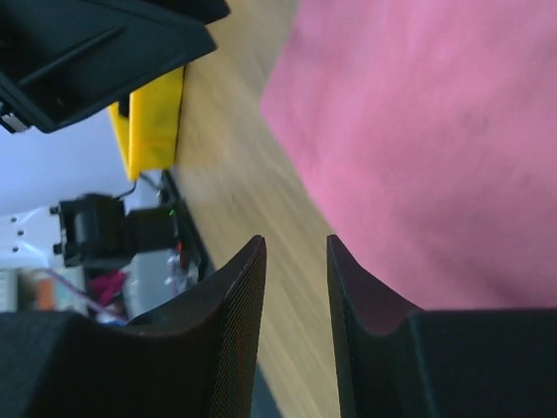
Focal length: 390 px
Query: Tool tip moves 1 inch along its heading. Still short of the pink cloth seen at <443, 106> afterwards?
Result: Yes.
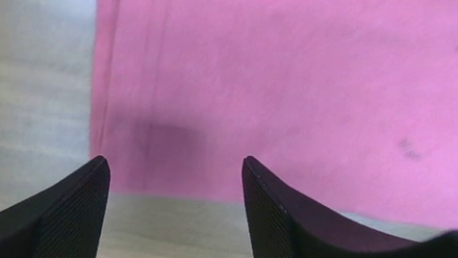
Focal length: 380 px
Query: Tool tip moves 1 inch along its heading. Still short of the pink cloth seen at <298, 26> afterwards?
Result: Yes.
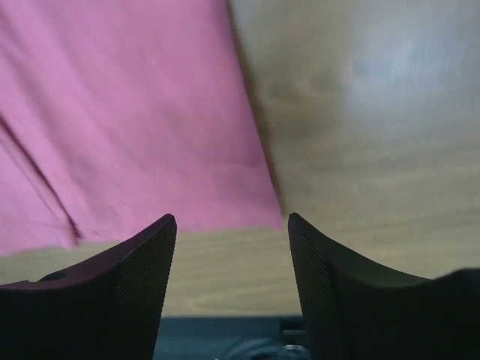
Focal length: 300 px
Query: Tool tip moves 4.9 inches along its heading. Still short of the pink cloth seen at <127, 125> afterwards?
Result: No.
